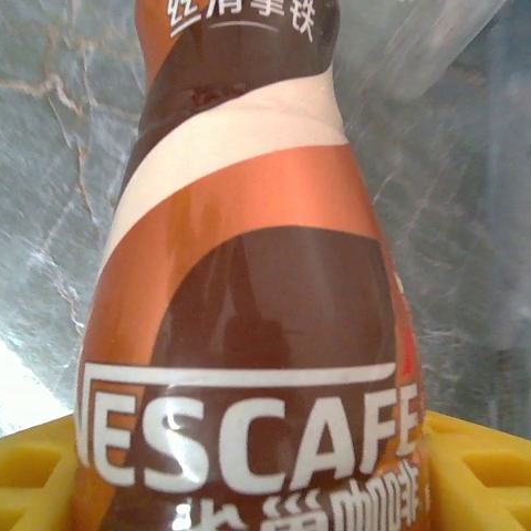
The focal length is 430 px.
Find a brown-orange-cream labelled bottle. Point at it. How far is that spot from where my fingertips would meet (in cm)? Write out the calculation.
Where the fingertips would meet: pixel (268, 424), depth: about 9.3 cm
Brown-orange-cream labelled bottle: pixel (251, 392), depth: about 5.0 cm
Forward = object depth - fingertip depth = 5.0 - 9.3 = -4.3 cm
Right of the fingertips: about -0.2 cm
Down from the fingertips: about -2.0 cm
Distance = sqrt(forward^2 + right^2 + down^2) = sqrt((-4.3)^2 + (-0.2)^2 + (-2.0)^2) = 4.7 cm
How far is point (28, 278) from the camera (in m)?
0.130
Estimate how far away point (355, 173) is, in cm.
6.2
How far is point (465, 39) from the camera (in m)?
0.145
